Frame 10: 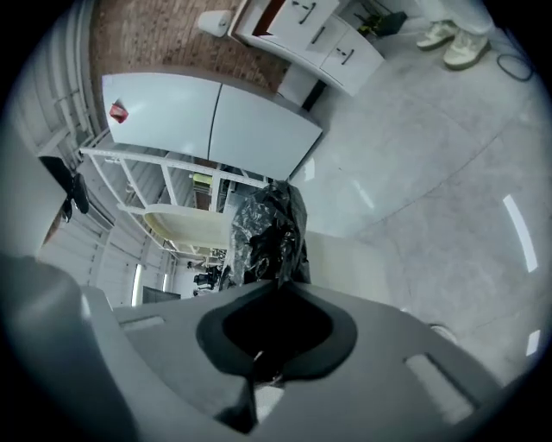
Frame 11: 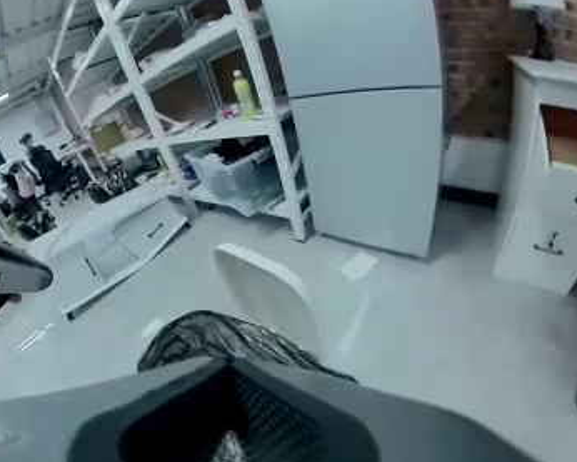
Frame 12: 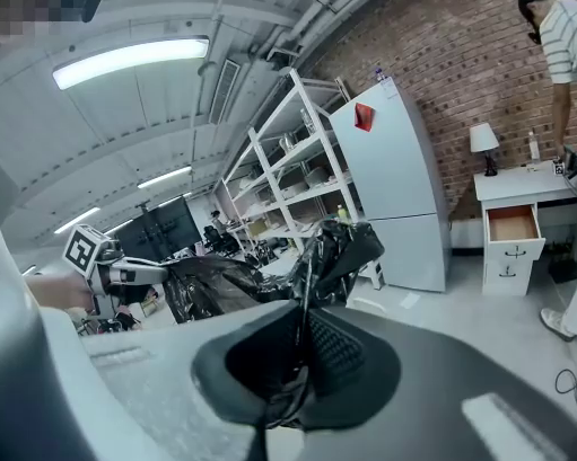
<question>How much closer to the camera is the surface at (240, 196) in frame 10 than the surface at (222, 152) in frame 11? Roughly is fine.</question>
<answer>32 centimeters</answer>
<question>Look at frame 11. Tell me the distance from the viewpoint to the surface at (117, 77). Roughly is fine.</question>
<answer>approximately 239 centimeters</answer>
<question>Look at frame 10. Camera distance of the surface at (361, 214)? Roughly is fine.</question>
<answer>approximately 49 centimeters</answer>
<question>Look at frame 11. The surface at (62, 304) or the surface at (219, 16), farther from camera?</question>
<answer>the surface at (219, 16)</answer>
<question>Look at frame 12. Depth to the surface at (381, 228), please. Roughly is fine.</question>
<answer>approximately 119 centimeters</answer>
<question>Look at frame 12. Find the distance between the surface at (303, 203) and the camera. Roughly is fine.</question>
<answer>approximately 273 centimeters</answer>
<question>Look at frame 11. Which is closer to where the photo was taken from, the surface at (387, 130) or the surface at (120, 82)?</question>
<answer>the surface at (387, 130)</answer>
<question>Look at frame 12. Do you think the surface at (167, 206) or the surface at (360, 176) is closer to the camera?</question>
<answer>the surface at (360, 176)</answer>
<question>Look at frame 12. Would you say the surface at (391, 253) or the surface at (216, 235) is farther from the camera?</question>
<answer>the surface at (216, 235)</answer>
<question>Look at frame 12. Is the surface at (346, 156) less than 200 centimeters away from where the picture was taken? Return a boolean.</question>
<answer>true</answer>
